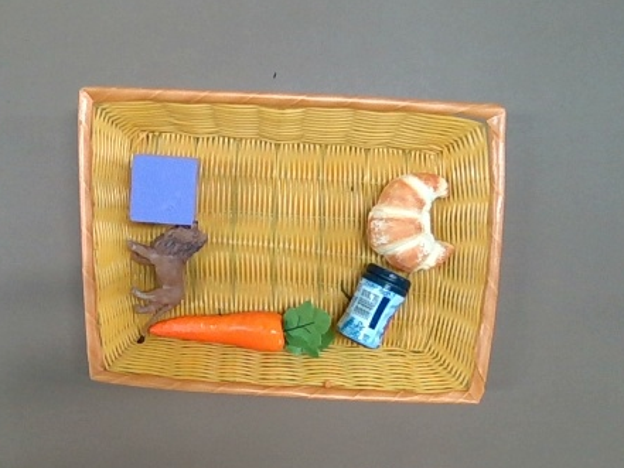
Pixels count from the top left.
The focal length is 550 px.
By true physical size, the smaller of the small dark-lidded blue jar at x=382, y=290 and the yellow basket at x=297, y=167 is the small dark-lidded blue jar.
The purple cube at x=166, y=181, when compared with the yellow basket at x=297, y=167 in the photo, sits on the left.
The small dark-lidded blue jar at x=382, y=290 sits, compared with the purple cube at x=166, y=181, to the right in the photo.
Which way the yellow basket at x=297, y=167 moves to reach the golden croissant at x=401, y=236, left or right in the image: right.
